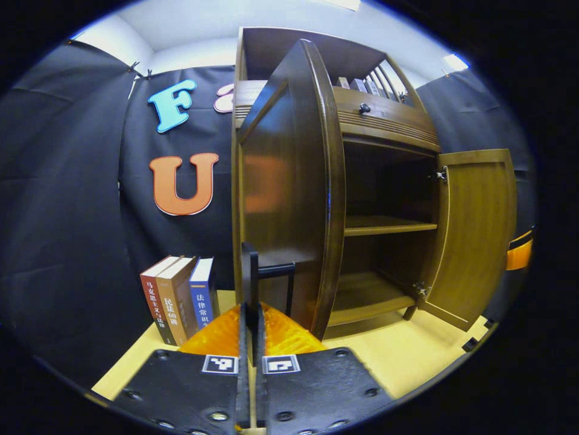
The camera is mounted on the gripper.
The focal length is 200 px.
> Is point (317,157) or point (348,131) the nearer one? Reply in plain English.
Point (317,157) is nearer.
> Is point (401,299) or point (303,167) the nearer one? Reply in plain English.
Point (303,167) is nearer.
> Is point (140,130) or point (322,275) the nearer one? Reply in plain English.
Point (322,275) is nearer.
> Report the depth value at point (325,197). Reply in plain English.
12.7cm, roughly.
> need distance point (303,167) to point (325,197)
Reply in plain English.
Roughly 3.9cm in a straight line.
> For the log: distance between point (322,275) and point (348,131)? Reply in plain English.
Close to 33.7cm.
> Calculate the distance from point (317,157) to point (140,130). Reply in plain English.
93.1cm
